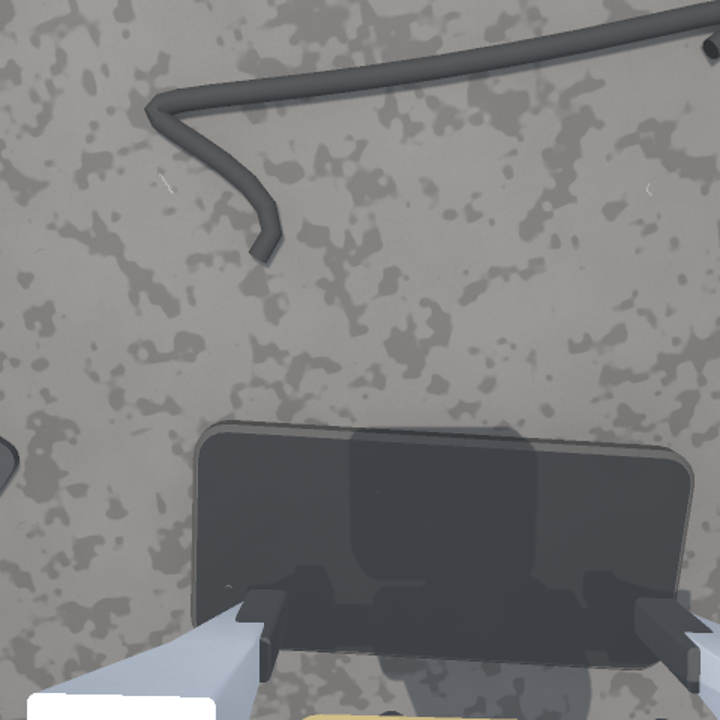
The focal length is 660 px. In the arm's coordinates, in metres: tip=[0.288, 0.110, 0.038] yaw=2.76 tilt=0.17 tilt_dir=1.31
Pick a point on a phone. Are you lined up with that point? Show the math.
Phone: at (440, 540)
Spot straight below the gripper: (434, 515)
Gap right in the picture: about 0.002 m
Gap up in the picture: about -0.008 m
Picture right, in the arm's axes = (cos(yaw), sin(yaw)) = (cos(2.76), sin(2.76)) = (-0.928, 0.372)
Picture up, in the arm's axes = (-sin(yaw), cos(yaw)) = (-0.372, -0.928)
Move = gap right * picture right + gap up * picture up = 0.002 * (-0.928, 0.372) + (-0.008) * (-0.372, -0.928) = (0.001, 0.008) m
New position = tip + move = (0.288, 0.110) + (0.001, 0.008) = (0.289, 0.118) m
Length of the move = sqrt(0.001^2 + 0.008^2) = 0.008 m
Lined up (within 0.02 m)? 0.008 < 0.02, so yes
